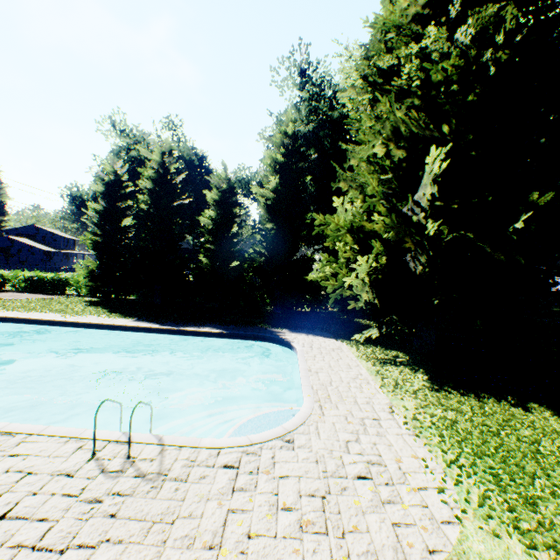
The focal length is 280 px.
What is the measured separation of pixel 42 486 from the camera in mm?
4527

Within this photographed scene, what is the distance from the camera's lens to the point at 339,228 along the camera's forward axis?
1462 centimetres

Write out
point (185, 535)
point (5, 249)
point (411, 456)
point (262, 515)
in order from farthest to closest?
point (5, 249) → point (411, 456) → point (262, 515) → point (185, 535)

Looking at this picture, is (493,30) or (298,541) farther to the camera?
(493,30)

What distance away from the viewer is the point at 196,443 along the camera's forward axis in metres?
5.83

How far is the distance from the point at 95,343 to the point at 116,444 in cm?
1256

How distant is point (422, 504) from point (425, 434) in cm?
244

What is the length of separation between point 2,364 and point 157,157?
57.5 ft

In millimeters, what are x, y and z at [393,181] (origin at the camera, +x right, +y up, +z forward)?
(5568, 4837, 13758)

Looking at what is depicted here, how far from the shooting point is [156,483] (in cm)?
476

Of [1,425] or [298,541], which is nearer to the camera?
[298,541]

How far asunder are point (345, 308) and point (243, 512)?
44.0 feet

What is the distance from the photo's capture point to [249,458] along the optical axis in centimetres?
552

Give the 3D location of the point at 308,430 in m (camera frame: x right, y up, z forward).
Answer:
(0.67, -3.58, 6.63)

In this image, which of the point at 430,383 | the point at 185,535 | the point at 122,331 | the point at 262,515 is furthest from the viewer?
the point at 122,331

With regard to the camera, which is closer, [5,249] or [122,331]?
[122,331]

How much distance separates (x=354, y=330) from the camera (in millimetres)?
18656

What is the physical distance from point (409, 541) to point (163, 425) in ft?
26.4

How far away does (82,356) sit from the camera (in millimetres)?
16031

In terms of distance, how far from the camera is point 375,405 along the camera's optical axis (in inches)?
321

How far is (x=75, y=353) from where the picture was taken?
16047 mm

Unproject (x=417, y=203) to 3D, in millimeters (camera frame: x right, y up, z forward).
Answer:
(6752, 3751, 13719)

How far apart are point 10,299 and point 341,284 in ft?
81.3
